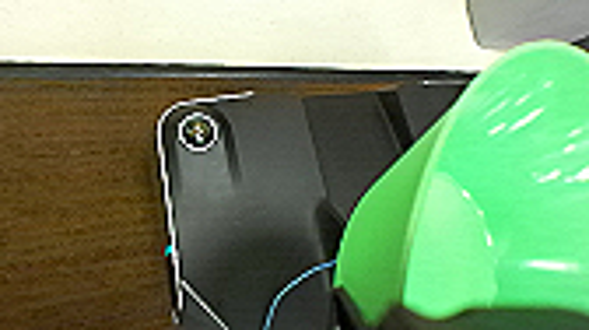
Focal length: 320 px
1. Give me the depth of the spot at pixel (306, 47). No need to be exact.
approx. 90 centimetres
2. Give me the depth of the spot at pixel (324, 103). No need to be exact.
approx. 59 centimetres
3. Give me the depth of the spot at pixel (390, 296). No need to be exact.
approx. 13 centimetres
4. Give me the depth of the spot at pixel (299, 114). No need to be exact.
approx. 52 centimetres
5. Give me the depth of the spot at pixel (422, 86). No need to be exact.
approx. 62 centimetres
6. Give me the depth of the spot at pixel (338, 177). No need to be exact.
approx. 54 centimetres
